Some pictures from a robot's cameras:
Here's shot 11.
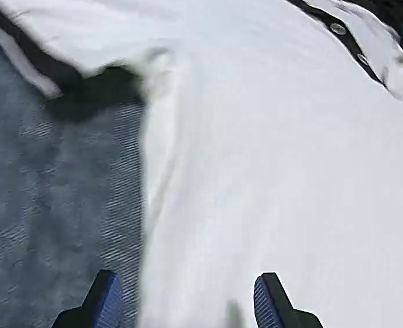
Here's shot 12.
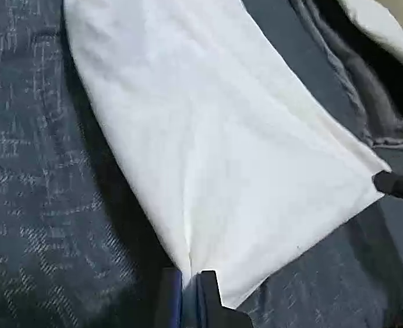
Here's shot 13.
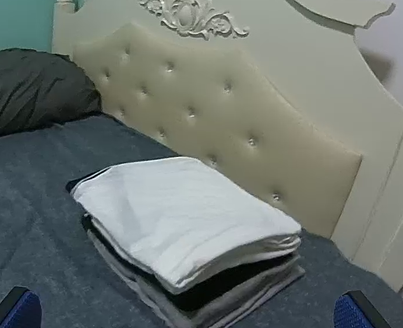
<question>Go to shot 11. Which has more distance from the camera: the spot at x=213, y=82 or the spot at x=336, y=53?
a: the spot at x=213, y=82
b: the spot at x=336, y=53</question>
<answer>b</answer>
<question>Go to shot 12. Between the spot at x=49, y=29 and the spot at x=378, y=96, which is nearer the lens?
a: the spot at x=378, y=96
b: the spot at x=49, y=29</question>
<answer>b</answer>
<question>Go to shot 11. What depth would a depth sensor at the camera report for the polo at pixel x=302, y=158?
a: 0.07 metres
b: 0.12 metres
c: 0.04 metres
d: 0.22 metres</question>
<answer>d</answer>
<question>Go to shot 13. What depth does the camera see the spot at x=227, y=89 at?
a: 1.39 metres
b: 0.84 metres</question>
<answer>b</answer>
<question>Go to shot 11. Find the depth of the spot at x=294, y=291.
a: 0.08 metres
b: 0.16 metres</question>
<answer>b</answer>
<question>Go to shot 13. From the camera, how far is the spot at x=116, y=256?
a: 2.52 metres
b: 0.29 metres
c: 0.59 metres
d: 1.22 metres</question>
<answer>c</answer>
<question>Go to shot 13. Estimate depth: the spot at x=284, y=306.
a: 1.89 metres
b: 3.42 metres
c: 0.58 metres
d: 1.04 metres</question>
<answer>c</answer>
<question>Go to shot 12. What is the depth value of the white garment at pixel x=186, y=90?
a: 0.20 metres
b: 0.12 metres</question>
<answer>a</answer>
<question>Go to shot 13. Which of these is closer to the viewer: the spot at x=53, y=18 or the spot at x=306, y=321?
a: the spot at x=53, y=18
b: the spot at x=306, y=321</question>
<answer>b</answer>
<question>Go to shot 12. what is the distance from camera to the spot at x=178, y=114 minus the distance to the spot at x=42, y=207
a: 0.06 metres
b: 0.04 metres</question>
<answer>b</answer>
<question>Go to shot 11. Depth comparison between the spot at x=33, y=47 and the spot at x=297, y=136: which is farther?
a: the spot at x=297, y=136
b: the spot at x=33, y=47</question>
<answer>a</answer>
